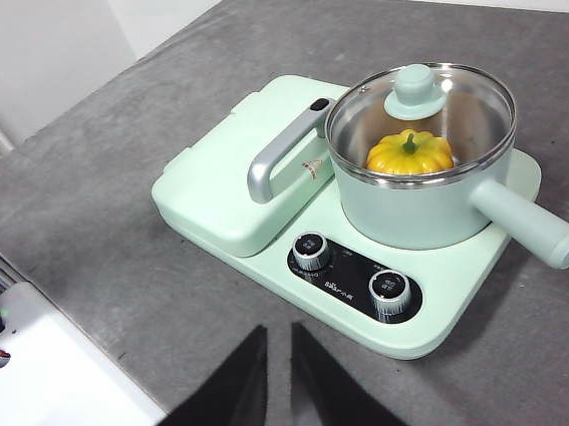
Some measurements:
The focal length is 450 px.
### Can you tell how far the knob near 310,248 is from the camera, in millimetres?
418 millimetres

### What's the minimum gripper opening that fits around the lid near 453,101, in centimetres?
10.1 centimetres

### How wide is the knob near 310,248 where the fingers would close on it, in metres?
0.031 metres

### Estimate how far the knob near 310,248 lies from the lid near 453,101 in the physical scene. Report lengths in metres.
0.183 metres

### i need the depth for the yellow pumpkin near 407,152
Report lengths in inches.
16.6 inches

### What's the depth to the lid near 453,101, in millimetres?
407 millimetres

